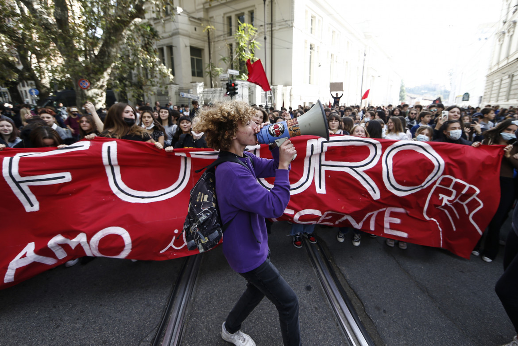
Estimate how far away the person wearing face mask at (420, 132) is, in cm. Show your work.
Edge pixels: (415, 134), (433, 134)
Actual size ≈ 32.3 cm
Size in pixels = 433 - 415 = 18 px
Focal length ≈ 250 px
Distance = focal length * actual size / size in pixels = 250 * 32.3 / 18 = 448.6 cm
